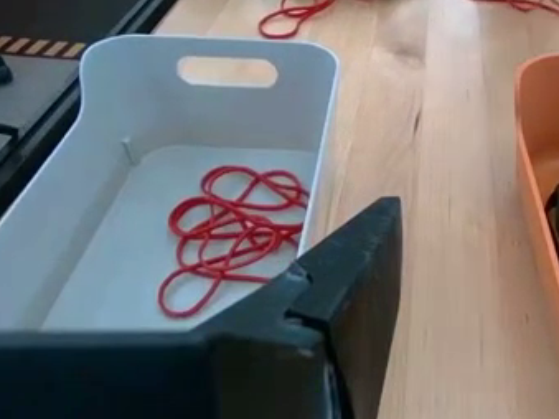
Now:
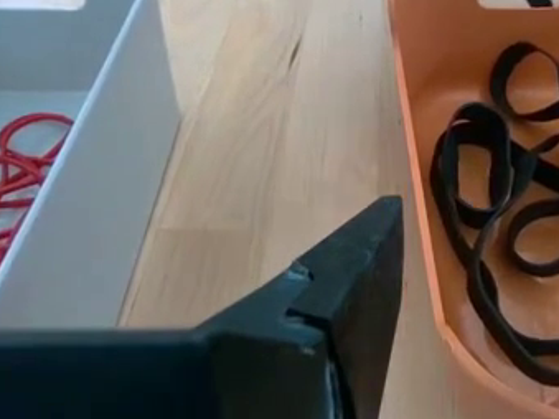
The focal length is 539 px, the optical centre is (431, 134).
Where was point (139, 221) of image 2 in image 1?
hidden
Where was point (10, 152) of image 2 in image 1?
[214, 195]
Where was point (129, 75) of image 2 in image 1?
[329, 142]
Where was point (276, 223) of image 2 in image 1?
[418, 262]
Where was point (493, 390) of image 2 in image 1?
out of view
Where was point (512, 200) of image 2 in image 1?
out of view
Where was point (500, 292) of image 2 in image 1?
out of view
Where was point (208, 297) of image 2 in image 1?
hidden
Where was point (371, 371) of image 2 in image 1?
on the gripper
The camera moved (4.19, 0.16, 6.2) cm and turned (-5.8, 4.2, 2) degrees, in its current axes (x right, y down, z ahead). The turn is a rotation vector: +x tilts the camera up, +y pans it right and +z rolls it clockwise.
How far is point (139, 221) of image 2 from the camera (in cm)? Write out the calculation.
Same point in image 1: hidden, so can't triangulate
Estimated depth ≈ 21.7 cm
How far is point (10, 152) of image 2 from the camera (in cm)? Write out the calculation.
Same point in image 1: (214, 195)
Lens distortion: small
With the camera's turn undone = (214, 195) rotated by (5.8, -4.2, -2) degrees = (170, 150)
Parallax in x = 170 - 10 = 160 px
Pixels from centre = 170 - 431 = -261 px
Depth = (focal length · move right - pixels from centre · move ahead) / parallax = (539 · 4.19 - (-261) · 6.2) / 160 = (2258.41 - (-1618.2)) / 160 = 3876.61 / 160 = 24.2 cm
